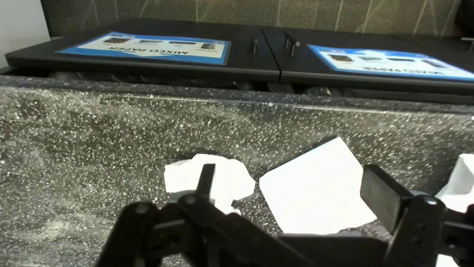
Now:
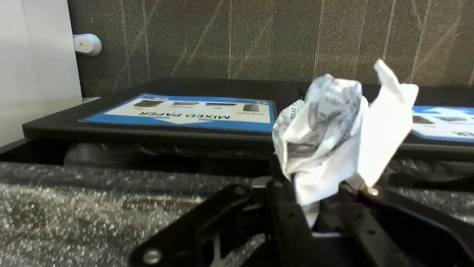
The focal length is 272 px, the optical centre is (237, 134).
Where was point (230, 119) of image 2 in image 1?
[188, 54]
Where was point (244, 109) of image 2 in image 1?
[202, 47]
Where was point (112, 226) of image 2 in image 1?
[94, 116]
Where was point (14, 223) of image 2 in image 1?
[23, 115]
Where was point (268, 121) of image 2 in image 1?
[220, 56]
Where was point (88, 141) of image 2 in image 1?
[65, 70]
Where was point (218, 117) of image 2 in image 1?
[178, 52]
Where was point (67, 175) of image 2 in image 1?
[57, 83]
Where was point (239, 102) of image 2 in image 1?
[198, 42]
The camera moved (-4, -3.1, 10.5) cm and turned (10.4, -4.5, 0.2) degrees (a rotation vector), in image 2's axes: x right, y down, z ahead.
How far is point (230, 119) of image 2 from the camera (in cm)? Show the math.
In image 1: (188, 54)
Lens distortion: small
With the camera's turn undone = (188, 54) rotated by (-10.4, 4.5, -0.2) degrees = (211, 106)
Disparity in x = 211 - 230 = -19 px
Pixels from centre = 211 - 237 = -26 px
Depth = (focal length * move right - pixels from centre * move ahead) / disparity = (272 * (-4) - (-26) * 10.5) / (-19) = (-1088 - (-273)) / (-19) = -815 / (-19) = 42.9 cm
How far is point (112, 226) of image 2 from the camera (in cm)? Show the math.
In image 1: (94, 116)
Lens distortion: small
With the camera's turn undone = (94, 116) rotated by (-10.4, 4.5, -0.2) degrees = (120, 166)
Disparity in y = 166 - 226 = -60 px
Pixels from centre = 166 - 134 = 32 px
Depth = (focal length * move down - pixels from centre * move ahead) / disparity = (272 * (-3.1) - 32 * 10.5) / (-60) = (-843.2 - 336) / (-60) = -1179.2 / (-60) = 19.7 cm
